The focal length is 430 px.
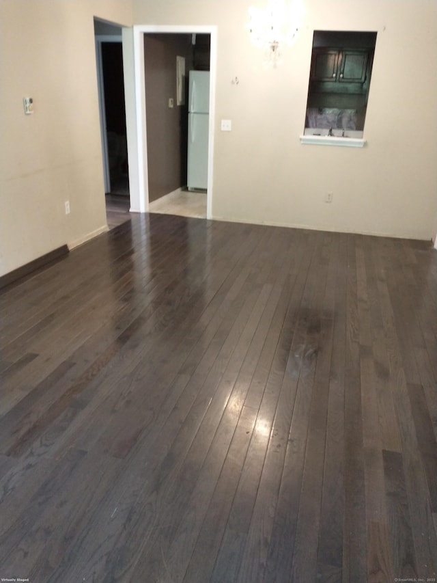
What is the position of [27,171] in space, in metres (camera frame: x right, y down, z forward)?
(-1.54, -0.96, 3.46)

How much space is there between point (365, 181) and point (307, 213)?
0.72 metres

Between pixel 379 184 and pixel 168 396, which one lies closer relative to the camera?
pixel 168 396

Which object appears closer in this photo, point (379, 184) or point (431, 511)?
point (431, 511)

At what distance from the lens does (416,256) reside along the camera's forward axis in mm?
4305

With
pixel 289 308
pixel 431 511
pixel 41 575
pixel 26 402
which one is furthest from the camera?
pixel 289 308

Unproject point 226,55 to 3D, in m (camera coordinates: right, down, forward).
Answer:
(0.08, -2.55, 4.62)

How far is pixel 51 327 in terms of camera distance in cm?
276

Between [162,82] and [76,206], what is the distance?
95.6 inches

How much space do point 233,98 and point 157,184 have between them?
1620 millimetres

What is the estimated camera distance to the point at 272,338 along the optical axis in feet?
8.93

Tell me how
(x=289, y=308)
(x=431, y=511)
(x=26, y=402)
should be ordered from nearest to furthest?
(x=431, y=511)
(x=26, y=402)
(x=289, y=308)

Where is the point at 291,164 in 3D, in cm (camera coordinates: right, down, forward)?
(84, -145, 491)

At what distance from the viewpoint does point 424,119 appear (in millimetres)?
4418

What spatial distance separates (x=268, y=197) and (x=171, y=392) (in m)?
3.47

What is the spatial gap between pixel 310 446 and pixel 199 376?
0.70 m

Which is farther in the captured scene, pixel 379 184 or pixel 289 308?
pixel 379 184

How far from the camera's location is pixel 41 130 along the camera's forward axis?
11.7 feet

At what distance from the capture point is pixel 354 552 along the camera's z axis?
144cm

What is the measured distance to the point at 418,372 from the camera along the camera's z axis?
7.94 ft

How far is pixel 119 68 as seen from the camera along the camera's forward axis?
578cm

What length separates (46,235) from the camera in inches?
150

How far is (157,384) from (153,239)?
2.54m
